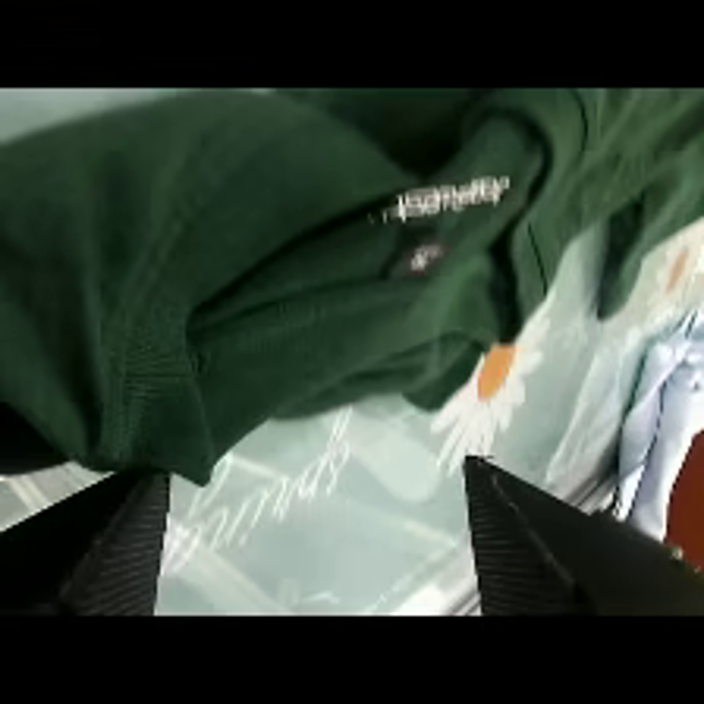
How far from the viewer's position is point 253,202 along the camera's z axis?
180 millimetres

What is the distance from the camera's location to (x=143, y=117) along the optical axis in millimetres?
168

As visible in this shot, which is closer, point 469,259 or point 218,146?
point 218,146

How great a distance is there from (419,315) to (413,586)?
0.794 feet

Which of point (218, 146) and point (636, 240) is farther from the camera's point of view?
point (636, 240)

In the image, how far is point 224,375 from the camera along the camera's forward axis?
19.1 cm

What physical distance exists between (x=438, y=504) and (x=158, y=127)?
0.28 meters

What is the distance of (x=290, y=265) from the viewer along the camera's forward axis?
0.620ft

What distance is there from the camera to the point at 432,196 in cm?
20.0

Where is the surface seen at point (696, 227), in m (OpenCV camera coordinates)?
(0.294, -0.109, 0.602)

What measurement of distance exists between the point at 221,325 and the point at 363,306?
0.04 meters

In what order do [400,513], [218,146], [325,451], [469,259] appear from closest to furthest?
1. [218,146]
2. [469,259]
3. [325,451]
4. [400,513]

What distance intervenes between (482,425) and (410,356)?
7.29 inches

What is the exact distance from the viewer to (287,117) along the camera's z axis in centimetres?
18.7

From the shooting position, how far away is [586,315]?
479mm

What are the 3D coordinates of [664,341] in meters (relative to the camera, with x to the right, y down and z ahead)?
(0.298, -0.021, 0.669)

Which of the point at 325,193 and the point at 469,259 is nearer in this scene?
the point at 325,193

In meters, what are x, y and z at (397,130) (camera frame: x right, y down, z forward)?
(0.021, -0.070, 0.225)

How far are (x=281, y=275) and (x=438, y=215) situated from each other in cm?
4.7

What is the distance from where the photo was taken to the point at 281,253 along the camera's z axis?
0.618ft

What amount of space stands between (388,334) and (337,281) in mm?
28

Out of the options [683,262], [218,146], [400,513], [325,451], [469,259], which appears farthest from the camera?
[683,262]

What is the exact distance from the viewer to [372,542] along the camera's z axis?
14.06 inches
